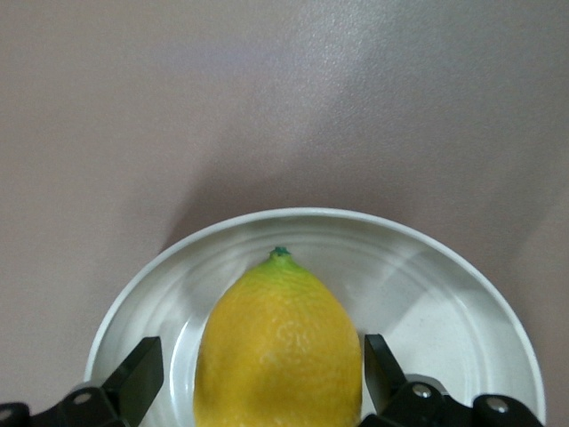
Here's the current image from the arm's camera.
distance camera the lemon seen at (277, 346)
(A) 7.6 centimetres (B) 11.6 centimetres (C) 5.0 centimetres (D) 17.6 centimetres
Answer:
B
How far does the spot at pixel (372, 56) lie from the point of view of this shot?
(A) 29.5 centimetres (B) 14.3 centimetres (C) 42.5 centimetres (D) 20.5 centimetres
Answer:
B
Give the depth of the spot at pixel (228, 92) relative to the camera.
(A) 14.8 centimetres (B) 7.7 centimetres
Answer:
A
